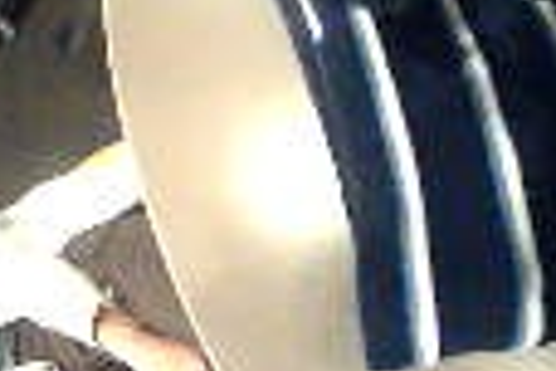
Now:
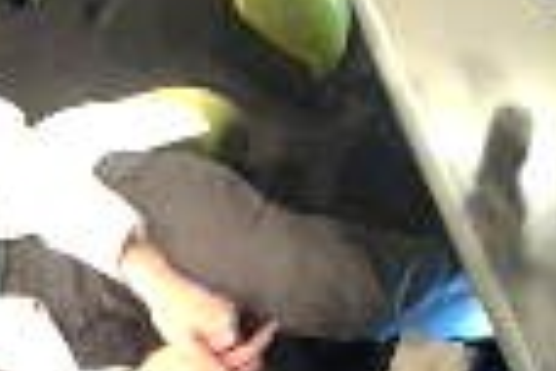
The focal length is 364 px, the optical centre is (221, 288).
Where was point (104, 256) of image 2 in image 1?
[83, 329]
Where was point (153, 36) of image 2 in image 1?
hidden
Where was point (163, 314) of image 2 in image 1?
[140, 369]
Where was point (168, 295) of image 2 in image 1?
[140, 354]
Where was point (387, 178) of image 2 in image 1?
hidden
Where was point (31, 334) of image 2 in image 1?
out of view
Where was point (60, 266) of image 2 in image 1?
[60, 333]
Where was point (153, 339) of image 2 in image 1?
out of view
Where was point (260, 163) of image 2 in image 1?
hidden
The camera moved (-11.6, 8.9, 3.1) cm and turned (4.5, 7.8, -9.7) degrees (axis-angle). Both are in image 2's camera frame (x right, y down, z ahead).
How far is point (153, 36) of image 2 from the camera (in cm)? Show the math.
In image 1: hidden, so can't triangulate
Depth by eye ≈ 105.3 cm
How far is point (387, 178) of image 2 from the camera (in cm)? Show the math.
In image 1: hidden, so can't triangulate
Depth by eye ≈ 82.4 cm
